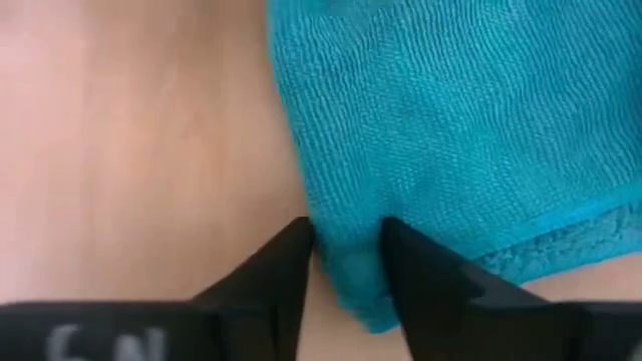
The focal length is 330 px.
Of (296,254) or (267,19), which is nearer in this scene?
(296,254)

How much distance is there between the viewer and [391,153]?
102 mm

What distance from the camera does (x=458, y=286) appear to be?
0.064 meters

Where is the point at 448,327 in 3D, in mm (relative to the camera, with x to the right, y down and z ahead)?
(26, 30, 66)

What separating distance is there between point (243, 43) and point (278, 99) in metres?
0.021

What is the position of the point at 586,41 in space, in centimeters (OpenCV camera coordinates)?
(8.6, -4.5, 10.5)

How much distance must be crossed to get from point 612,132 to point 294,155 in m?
0.103

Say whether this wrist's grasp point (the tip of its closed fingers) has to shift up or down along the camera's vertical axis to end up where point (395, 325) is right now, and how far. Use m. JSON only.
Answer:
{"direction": "down", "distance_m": 0.026}

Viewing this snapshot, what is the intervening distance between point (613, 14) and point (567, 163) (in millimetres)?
49

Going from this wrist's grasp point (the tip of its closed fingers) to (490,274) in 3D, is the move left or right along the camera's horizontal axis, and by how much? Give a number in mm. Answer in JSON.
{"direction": "right", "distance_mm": 26}

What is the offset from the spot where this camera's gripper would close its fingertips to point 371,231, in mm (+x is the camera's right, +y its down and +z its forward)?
(5, -4, -11)

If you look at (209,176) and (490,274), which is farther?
(209,176)

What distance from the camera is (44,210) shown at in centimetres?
9.8

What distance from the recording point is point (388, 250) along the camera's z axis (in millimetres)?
99

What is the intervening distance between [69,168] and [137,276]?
3.9 cm

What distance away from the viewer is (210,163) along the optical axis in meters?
0.099

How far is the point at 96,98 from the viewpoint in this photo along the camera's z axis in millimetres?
100

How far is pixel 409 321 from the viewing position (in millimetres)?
85

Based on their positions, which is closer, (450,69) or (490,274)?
(490,274)

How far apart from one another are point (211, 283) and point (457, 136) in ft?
0.293

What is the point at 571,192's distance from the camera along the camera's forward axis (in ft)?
0.343

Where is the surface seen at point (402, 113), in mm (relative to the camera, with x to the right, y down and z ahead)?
(26, -22, 104)

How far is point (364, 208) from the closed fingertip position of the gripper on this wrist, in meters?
0.016

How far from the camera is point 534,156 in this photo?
10.6cm

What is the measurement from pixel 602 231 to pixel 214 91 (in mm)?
130
